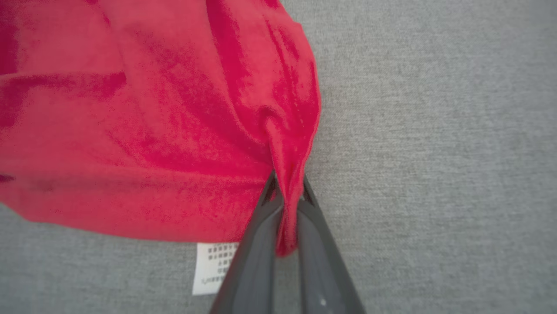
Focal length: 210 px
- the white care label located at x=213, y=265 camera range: 9.0 centimeters
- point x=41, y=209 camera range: 10.0 centimeters
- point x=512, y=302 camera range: 7.6 centimeters
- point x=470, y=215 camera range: 8.8 centimeters
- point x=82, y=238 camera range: 9.9 centimeters
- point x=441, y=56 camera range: 12.1 centimeters
